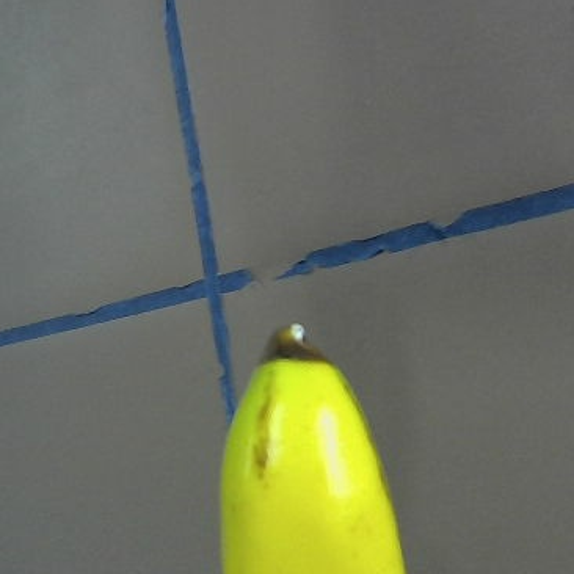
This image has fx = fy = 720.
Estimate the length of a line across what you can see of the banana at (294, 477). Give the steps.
Physical span ≈ 3.0 cm
Edges: (222, 483), (381, 472)
Apparent span = √((381 − 222)² + (483 − 472)²) = 159 px
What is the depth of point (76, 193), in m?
0.454
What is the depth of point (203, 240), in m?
0.394
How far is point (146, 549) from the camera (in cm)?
40.2
